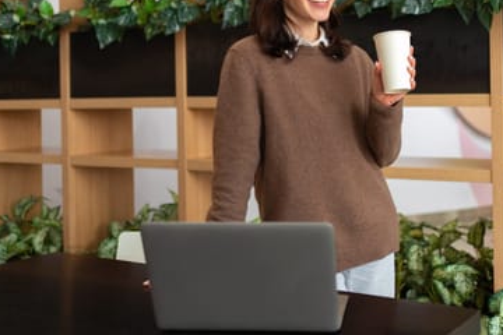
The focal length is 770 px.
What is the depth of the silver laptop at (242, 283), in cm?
103.2
